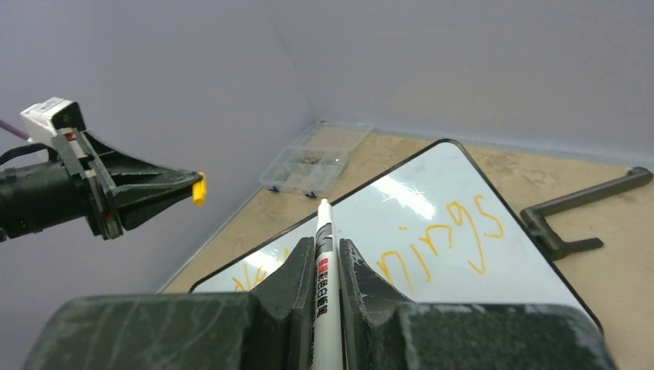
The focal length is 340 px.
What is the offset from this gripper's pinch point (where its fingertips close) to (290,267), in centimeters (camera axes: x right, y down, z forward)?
(-1.1, -0.2, -4.7)

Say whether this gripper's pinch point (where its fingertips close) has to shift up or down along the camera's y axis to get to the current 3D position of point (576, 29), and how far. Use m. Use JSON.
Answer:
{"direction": "up", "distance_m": 0.259}

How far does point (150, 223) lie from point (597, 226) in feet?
2.746

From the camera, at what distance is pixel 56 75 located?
569 mm

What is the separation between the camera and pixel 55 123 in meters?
0.328

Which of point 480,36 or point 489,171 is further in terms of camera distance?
point 489,171

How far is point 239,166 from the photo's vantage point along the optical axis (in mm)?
877

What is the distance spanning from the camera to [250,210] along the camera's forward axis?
32.25 inches

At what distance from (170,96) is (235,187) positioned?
10.74 inches

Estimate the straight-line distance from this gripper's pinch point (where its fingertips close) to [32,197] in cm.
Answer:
27.4

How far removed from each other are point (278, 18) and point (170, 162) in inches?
17.20

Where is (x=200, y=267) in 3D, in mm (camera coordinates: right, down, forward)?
(-294, 172, 740)

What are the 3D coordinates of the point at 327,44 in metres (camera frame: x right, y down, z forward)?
(-0.014, -0.343, 0.788)

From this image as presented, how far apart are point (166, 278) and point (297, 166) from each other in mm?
411

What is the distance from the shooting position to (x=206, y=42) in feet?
2.435

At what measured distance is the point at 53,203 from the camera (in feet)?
0.922

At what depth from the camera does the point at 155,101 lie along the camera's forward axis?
692 mm

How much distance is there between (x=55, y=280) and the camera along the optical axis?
0.633 metres

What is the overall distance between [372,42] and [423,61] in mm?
119

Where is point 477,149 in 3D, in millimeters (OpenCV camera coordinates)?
(299, -84, 694)

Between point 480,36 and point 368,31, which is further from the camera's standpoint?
point 368,31

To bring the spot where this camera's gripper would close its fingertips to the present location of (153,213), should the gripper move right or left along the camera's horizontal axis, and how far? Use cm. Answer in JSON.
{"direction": "left", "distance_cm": 17.6}

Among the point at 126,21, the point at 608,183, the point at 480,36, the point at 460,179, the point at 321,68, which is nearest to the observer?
the point at 460,179

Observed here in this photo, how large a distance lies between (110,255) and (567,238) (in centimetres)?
84.1

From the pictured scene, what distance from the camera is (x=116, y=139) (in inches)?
25.84

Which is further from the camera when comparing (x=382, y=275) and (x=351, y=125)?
(x=351, y=125)

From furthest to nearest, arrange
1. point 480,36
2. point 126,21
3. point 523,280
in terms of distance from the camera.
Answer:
point 126,21, point 480,36, point 523,280
